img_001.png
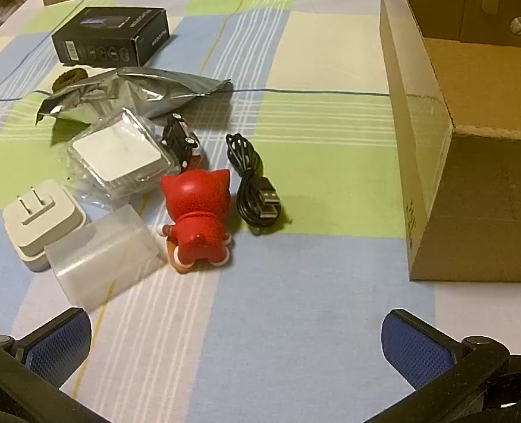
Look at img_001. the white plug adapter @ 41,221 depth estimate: 31.3 cm
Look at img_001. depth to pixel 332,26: 51.1 cm
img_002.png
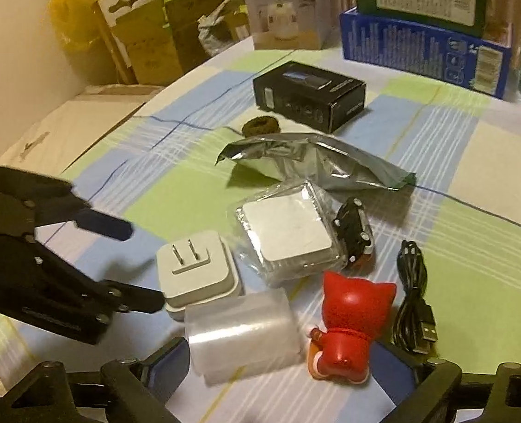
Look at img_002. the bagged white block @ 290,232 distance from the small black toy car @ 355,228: 5.4 cm
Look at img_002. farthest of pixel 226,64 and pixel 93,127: pixel 93,127
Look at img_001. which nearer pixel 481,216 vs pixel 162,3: pixel 481,216
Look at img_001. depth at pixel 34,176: 39.0 cm
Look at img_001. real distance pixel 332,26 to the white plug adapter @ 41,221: 40.1 cm
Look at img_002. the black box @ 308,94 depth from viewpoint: 39.2 cm
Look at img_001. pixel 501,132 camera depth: 18.8 cm
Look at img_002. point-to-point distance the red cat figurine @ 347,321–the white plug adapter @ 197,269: 11.8 cm
